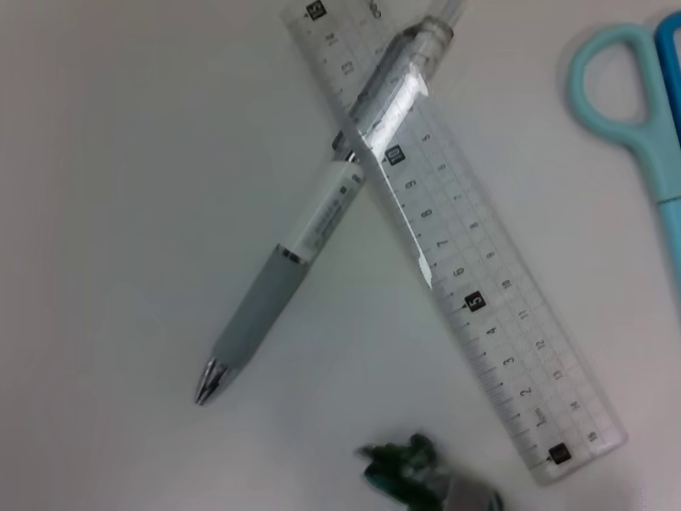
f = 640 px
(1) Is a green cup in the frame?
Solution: no
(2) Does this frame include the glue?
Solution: no
